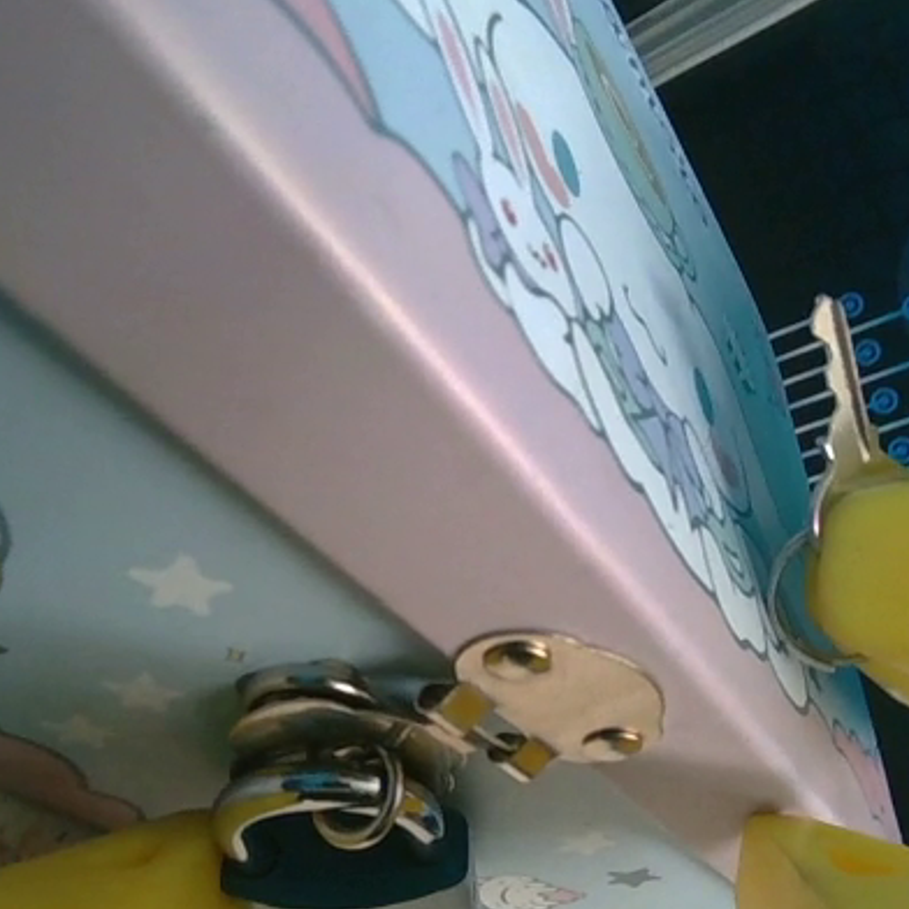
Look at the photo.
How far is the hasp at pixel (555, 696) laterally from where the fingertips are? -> 0.5 cm right.
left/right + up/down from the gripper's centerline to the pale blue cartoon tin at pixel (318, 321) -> 0.9 cm left and 6.1 cm up.
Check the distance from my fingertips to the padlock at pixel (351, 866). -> 1.6 cm.
